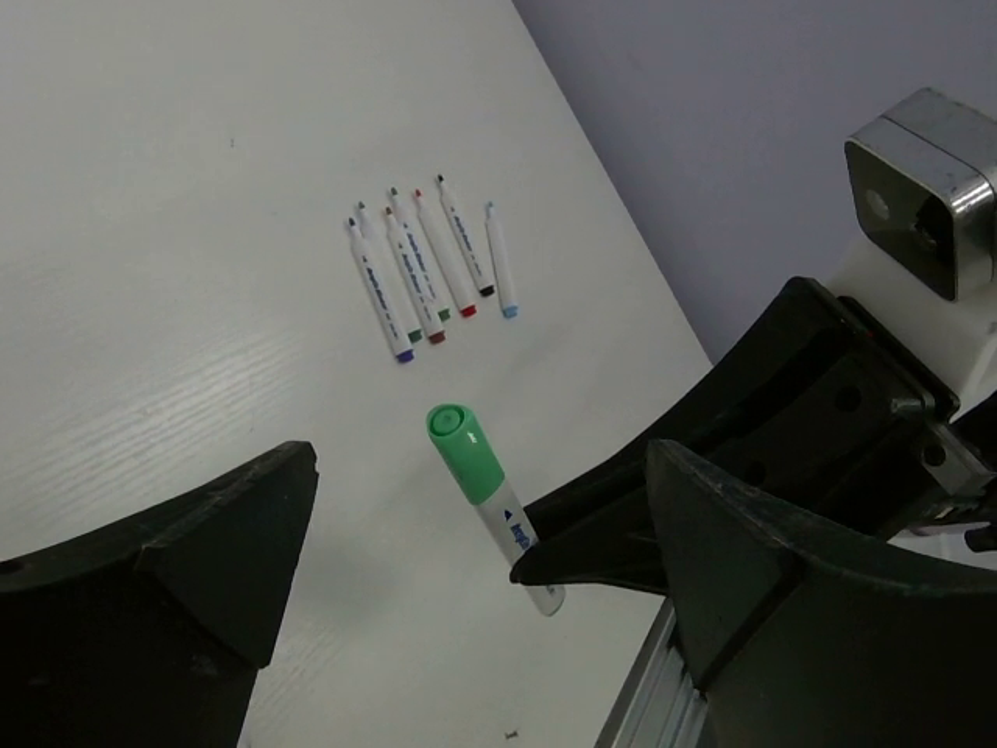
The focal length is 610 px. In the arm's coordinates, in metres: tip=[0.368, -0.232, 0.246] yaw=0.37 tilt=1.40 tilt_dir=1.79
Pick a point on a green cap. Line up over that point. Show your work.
Green cap: at (452, 424)
Spot straight below the gripper: (465, 454)
Gap right in the image: about -0.005 m
Gap up in the image: about 0.006 m
Image right, in the arm's axes = (cos(yaw), sin(yaw)) = (cos(0.37), sin(0.37)) = (0.932, 0.362)
Image up, in the arm's axes = (-sin(yaw), cos(yaw)) = (-0.362, 0.932)
Move = gap right * image right + gap up * image up = -0.005 * (0.932, 0.362) + 0.006 * (-0.362, 0.932) = (-0.007, 0.004) m
New position = tip + move = (0.368, -0.232) + (-0.007, 0.004) = (0.361, -0.228) m
Distance to move = sqrt((-0.007)^2 + 0.004^2) = 0.008 m
Lined up to begin with (within 0.02 m)? 0.008 < 0.02, so yes
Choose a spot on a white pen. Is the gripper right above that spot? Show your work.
White pen: at (479, 268)
Spot straight below the gripper: (465, 454)
Gap right in the image: about 0.174 m
Gap up in the image: about 0.263 m
Image right, in the arm's axes = (cos(yaw), sin(yaw)) = (cos(0.37), sin(0.37)) = (0.932, 0.362)
Image up, in the arm's axes = (-sin(yaw), cos(yaw)) = (-0.362, 0.932)
Move = gap right * image right + gap up * image up = 0.174 * (0.932, 0.362) + 0.263 * (-0.362, 0.932) = (0.067, 0.308) m
New position = tip + move = (0.368, -0.232) + (0.067, 0.308) = (0.435, 0.076) m
Distance to move = sqrt(0.067^2 + 0.308^2) = 0.315 m
Lined up (within 0.02 m)? 0.315 >= 0.02, so no
